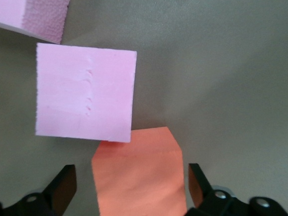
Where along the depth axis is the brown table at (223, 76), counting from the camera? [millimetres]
185 mm

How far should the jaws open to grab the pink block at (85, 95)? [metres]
0.061 m

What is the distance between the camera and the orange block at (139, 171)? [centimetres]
12.8 cm

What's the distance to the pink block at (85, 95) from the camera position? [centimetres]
12.3 cm

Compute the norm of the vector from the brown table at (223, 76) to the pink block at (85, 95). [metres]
0.131 m

